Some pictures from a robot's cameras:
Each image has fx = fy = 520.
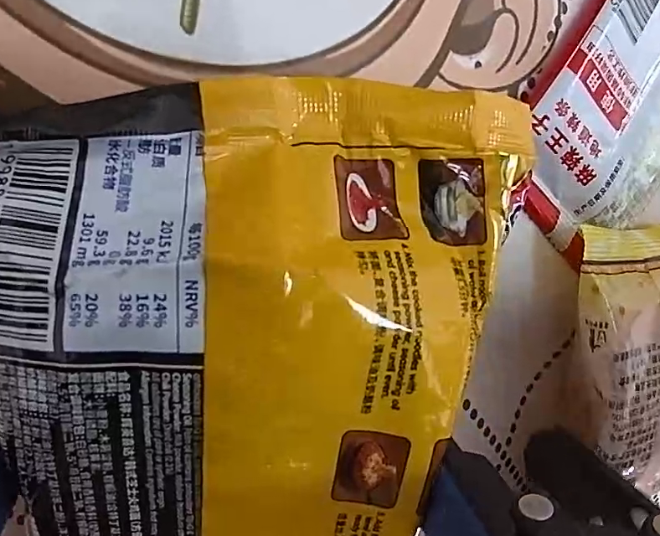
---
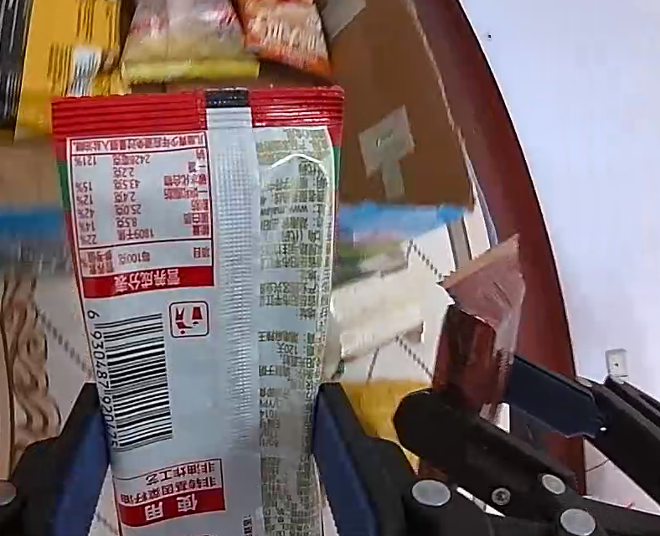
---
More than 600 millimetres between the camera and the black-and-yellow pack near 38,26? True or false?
false
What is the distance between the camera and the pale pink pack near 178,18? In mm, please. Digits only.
300
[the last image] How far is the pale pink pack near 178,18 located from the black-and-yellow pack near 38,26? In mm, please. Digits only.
94
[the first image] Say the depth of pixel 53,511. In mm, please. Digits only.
78
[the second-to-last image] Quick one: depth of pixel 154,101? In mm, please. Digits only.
83
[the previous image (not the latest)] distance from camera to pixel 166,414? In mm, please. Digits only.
78
